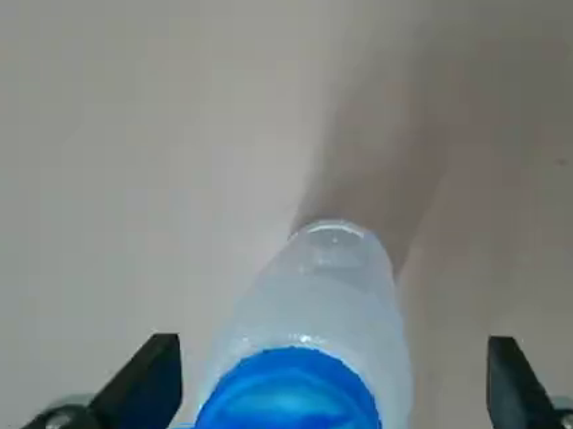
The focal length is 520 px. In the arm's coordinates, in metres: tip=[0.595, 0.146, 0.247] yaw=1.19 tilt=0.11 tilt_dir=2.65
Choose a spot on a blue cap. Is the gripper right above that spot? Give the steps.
Blue cap: pixel (289, 421)
Spot straight below the gripper: (349, 273)
Error right in the picture ≈ -0.014 m
Error up in the picture ≈ -0.021 m
Picture right, in the arm's axes = (cos(yaw), sin(yaw)) = (cos(1.19), sin(1.19)) = (0.372, 0.928)
Picture up, in the arm's axes = (-sin(yaw), cos(yaw)) = (-0.928, 0.372)
Move = error right * picture right + error up * picture up = -0.014 * (0.372, 0.928) + (-0.021) * (-0.928, 0.372) = (0.014, -0.021) m
Target = tip + move = (0.595, 0.146) + (0.014, -0.021) = (0.609, 0.125) m
Distance to move = sqrt(0.014^2 + (-0.021)^2) = 0.025 m
Lined up (within 0.02 m)? 0.025 >= 0.02, so no
